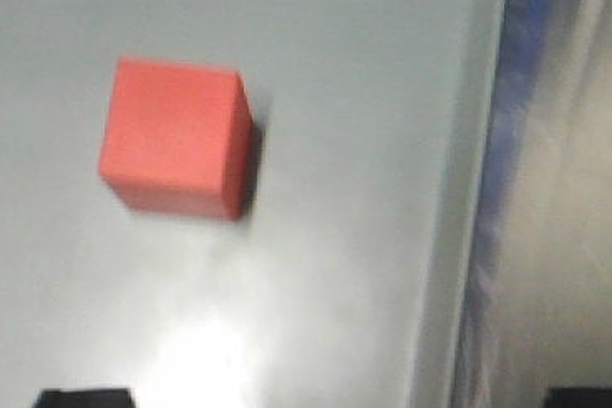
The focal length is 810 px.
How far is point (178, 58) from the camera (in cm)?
26.5
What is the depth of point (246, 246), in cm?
24.8
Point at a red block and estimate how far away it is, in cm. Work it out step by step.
Position in the image: (179, 118)
Endpoints: (167, 211), (185, 65)
Apparent size = √((185 - 167)² + (211 - 65)²) = 147 px
Actual size ≈ 4.4 cm
Depth = focal length · actual size / apparent size = 810 · 4.4 / 147 = 24.2 cm
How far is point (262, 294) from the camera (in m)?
0.244
